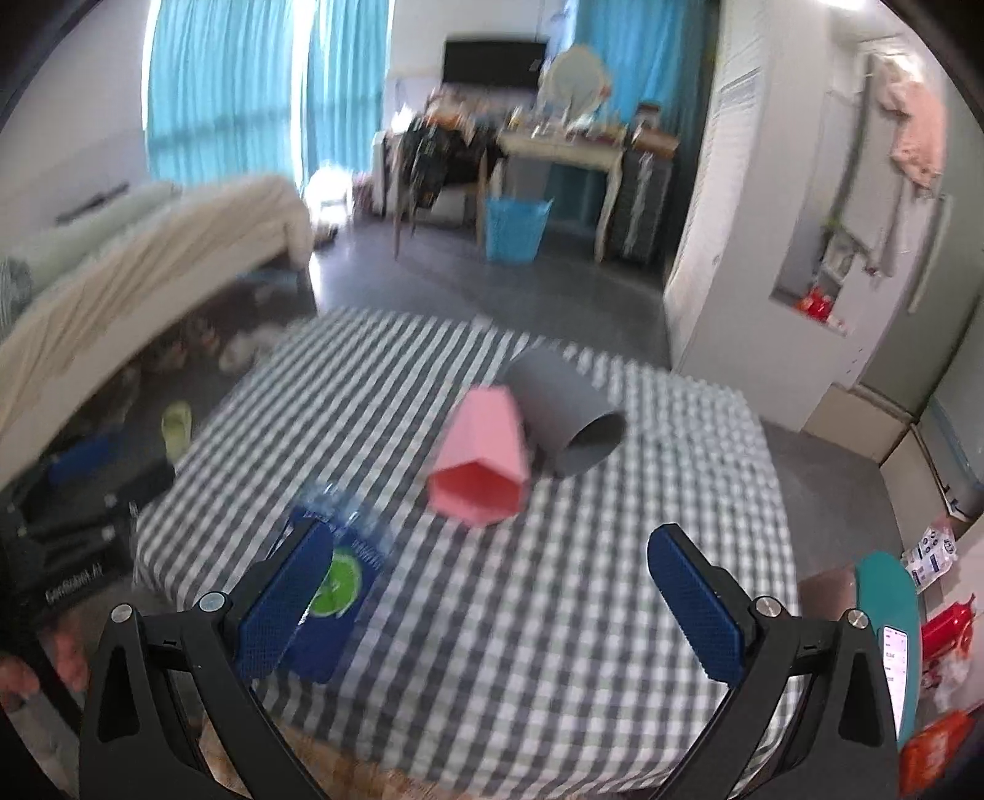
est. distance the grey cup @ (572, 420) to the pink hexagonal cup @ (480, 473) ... 0.08 m
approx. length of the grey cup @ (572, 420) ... 0.12 m
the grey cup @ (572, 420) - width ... 0.06 m
